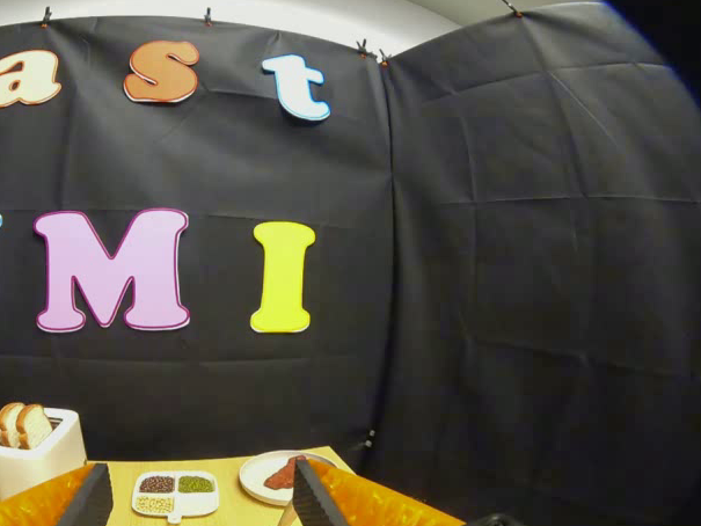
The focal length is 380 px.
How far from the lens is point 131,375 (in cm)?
70.2

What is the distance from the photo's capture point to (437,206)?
1.062 meters

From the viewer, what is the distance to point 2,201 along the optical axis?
0.563 m

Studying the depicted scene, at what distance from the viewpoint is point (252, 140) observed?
94.4 centimetres

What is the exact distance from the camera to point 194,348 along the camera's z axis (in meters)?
0.795

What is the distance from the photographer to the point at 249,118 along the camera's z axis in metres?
0.952

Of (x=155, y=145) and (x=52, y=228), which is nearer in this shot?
(x=52, y=228)

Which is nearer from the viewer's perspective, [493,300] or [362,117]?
[493,300]

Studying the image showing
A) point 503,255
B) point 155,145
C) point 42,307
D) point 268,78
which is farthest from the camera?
point 268,78

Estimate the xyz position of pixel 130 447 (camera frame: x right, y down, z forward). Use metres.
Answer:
(-0.491, 0.510, 0.672)

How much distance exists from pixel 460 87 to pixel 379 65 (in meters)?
0.409

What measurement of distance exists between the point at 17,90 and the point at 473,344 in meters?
1.411

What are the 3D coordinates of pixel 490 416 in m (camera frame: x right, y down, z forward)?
(0.397, 0.404, 0.836)

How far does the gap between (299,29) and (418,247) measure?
99.7 cm

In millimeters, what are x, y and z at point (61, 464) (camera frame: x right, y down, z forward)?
(-443, 385, 389)

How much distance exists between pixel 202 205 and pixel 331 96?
2.073 feet

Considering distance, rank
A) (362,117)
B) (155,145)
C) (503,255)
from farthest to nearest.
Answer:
(362,117), (503,255), (155,145)

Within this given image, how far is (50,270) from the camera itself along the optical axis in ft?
2.037

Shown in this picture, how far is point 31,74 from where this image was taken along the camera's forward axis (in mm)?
610

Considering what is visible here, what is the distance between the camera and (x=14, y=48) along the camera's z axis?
57.4 centimetres

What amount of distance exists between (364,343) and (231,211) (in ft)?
1.838

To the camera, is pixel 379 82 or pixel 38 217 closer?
pixel 38 217

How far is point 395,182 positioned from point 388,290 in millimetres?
381
